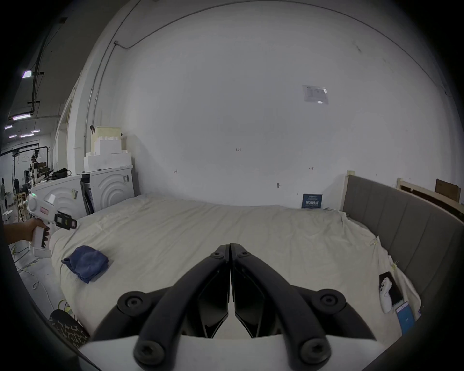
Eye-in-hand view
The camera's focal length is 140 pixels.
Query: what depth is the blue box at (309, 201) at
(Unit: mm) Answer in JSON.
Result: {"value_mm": 1047}
